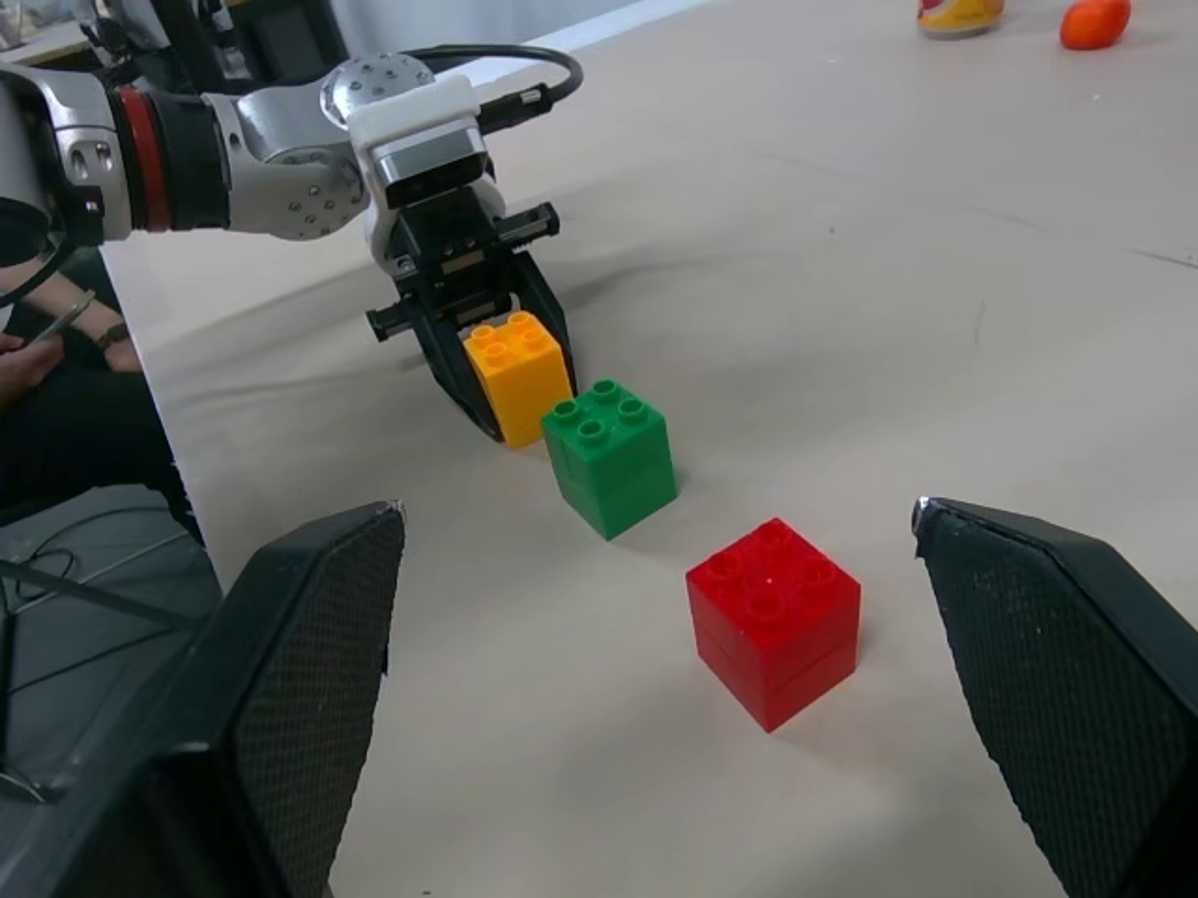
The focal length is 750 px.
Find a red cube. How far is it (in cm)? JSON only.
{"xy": [774, 620], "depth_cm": 16.8}
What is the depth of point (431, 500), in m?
0.279
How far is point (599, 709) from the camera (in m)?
0.198
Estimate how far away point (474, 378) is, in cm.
29.6
